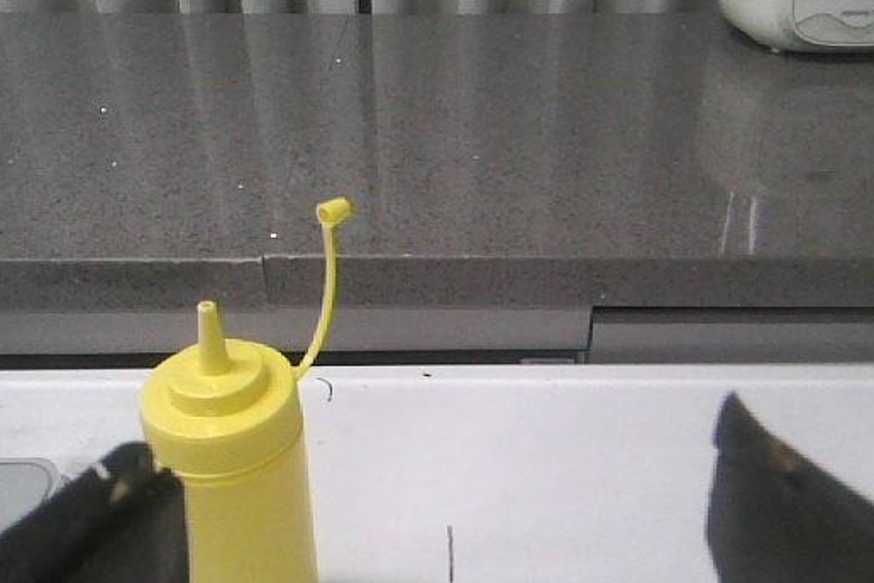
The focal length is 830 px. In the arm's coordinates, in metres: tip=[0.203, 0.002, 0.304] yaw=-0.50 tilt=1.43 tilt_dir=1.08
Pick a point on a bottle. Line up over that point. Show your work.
Bottle: pixel (222, 422)
Spot straight below the gripper: below the image
Offset right in the image: about -0.085 m
Offset up in the image: about 0.158 m
Image right, in the arm's axes = (cos(yaw), sin(yaw)) = (cos(-0.50), sin(-0.50)) = (0.878, -0.479)
Image up, in the arm's axes = (-sin(yaw), cos(yaw)) = (0.479, 0.878)
Move = offset right * image right + offset up * image up = -0.085 * (0.878, -0.479) + 0.158 * (0.479, 0.878) = (0.001, 0.179) m
Goal = tip + move = (0.203, 0.002) + (0.001, 0.179) = (0.204, 0.181) m
Distance to move = sqrt(0.001^2 + 0.179^2) = 0.179 m
Already lined up (within 0.02 m)? 0.179 >= 0.02, so no
